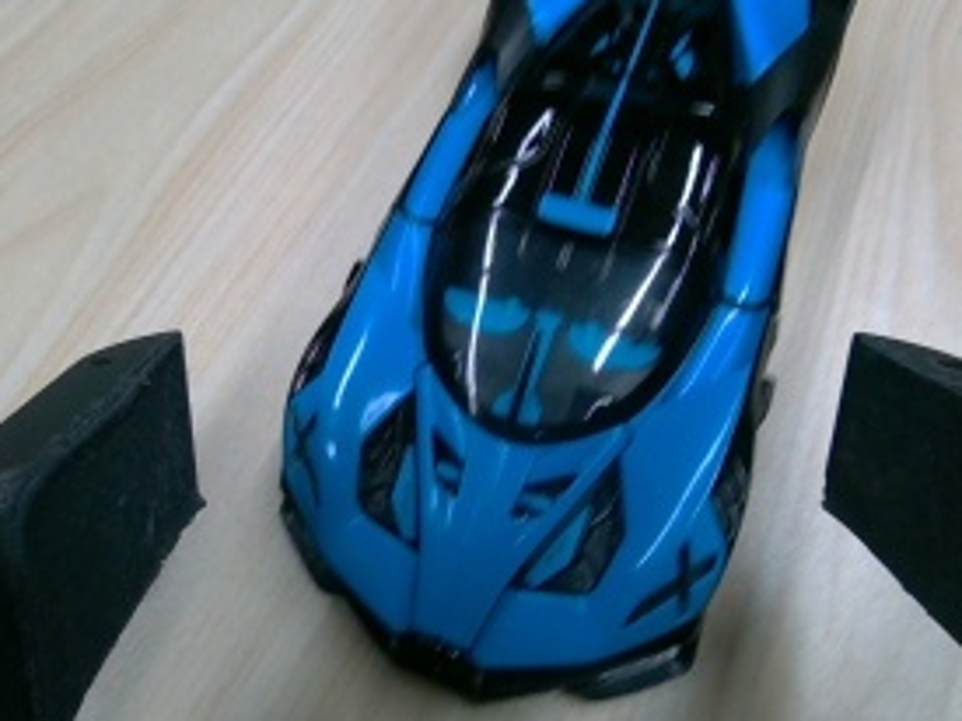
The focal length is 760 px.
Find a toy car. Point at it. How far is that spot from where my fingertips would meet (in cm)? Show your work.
Where the fingertips would meet: pixel (509, 369), depth ≈ 11.4 cm
Toy car: pixel (522, 414), depth ≈ 11.0 cm
Forward = object depth - fingertip depth = 11.0 - 11.4 = -0.4 cm
Right of the fingertips ≈ 0.2 cm
Down from the fingertips ≈ 0.6 cm
Straight-line distance = √(forward² + right² + down²) = √((-0.4)² + 0.2² + 0.6²) = 0.7 cm
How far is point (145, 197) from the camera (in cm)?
16.6
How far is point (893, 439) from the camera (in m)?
0.083
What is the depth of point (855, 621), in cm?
11.3
